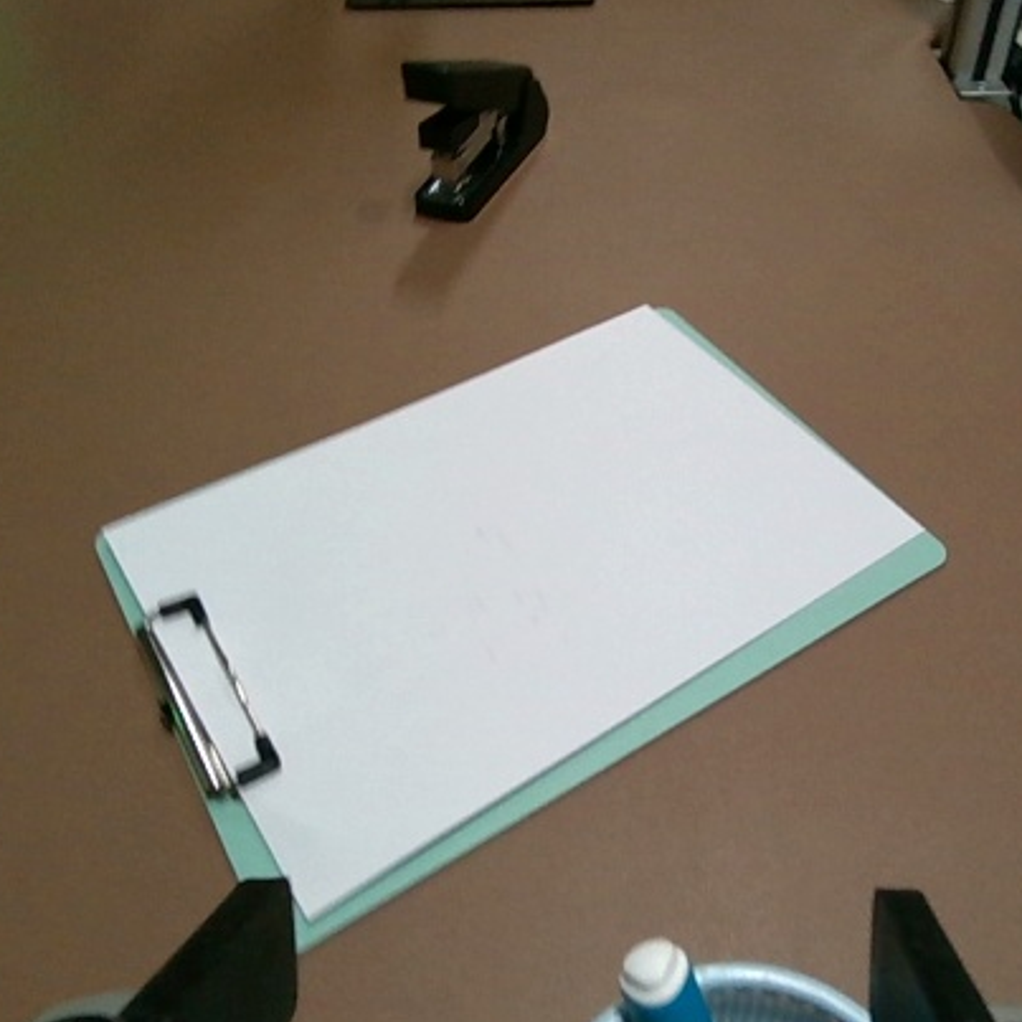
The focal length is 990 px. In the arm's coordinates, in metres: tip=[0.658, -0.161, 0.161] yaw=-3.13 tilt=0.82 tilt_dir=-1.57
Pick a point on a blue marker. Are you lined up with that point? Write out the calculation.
Blue marker: at (665, 1002)
Going straight down, the gripper lands at: (608, 1019)
Gap right in the image: about 0.013 m
Gap up in the image: about -0.002 m
Image right, in the arm's axes = (cos(yaw), sin(yaw)) = (cos(-3.13), sin(-3.13)) = (-1.000, -0.012)
Image up, in the arm's axes = (-sin(yaw), cos(yaw)) = (0.012, -1.000)
Move = gap right * image right + gap up * image up = 0.013 * (-1.000, -0.012) + (-0.002) * (0.012, -1.000) = (-0.013, 0.002) m
Target = tip + move = (0.658, -0.161) + (-0.013, 0.002) = (0.645, -0.159) m
Distance to move = sqrt((-0.013)^2 + 0.002^2) = 0.013 m
Lined up (within 0.02 m)? 0.013 < 0.02, so yes
